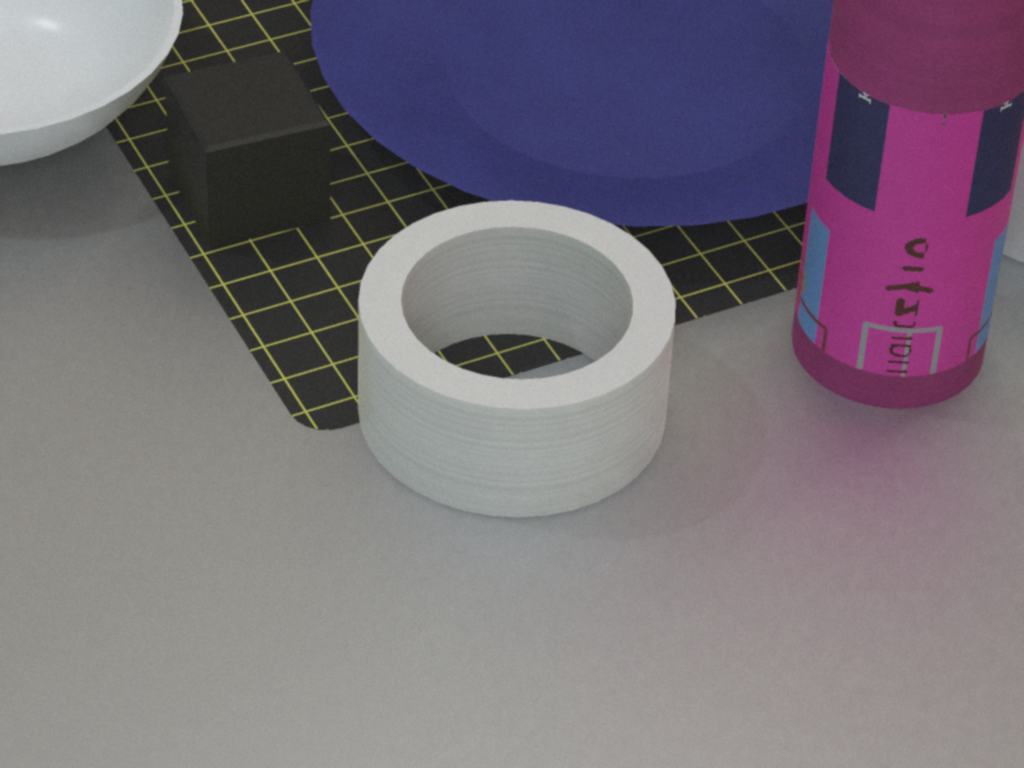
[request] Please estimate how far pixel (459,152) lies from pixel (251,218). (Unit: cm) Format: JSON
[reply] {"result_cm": 8.2}
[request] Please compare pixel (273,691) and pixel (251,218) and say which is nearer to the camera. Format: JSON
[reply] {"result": "pixel (273,691)"}
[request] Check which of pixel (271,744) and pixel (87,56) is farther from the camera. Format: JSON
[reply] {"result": "pixel (87,56)"}
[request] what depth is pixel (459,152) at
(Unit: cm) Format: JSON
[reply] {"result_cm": 115.7}
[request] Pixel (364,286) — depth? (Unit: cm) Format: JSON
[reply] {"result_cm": 104.6}
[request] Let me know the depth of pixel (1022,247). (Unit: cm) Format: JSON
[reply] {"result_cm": 113.8}
